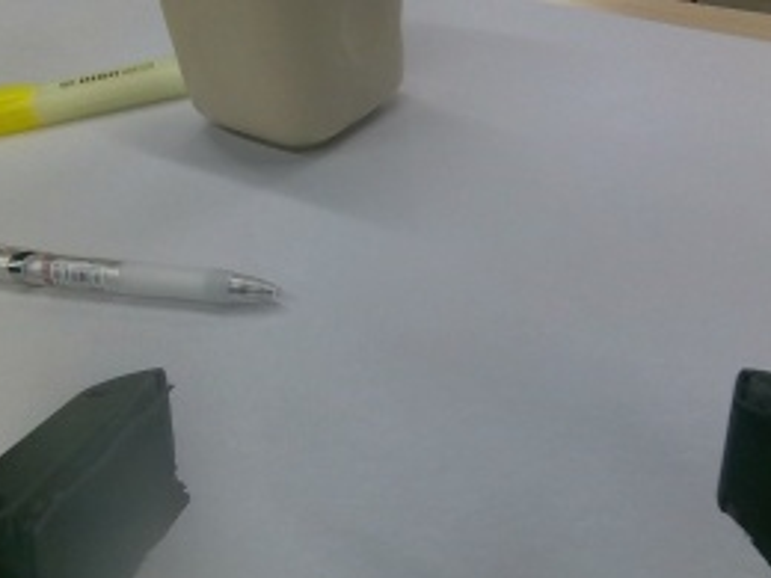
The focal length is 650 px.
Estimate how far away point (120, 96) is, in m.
0.312
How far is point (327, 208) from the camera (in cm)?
24.5
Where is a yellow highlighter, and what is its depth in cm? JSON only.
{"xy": [4, 111], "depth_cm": 30.2}
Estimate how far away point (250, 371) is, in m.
0.190
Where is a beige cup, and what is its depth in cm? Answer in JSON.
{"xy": [292, 63], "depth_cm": 24.4}
